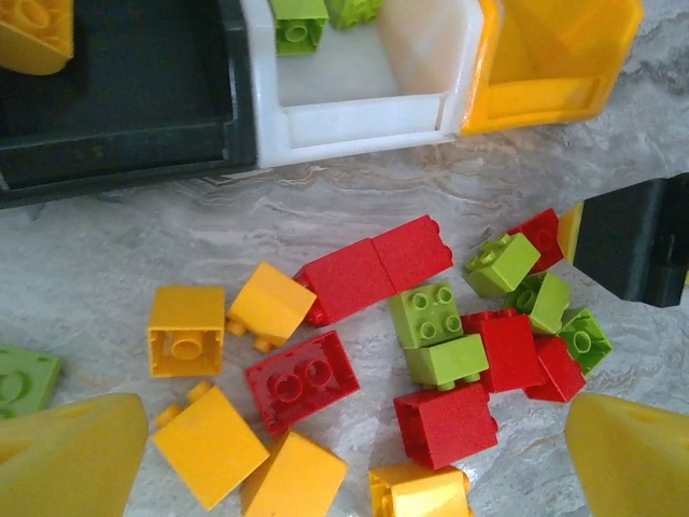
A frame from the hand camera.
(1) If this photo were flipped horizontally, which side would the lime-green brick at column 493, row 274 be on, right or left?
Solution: left
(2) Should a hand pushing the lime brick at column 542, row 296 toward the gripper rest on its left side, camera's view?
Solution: no
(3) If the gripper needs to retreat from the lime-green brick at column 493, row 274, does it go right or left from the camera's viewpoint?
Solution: left
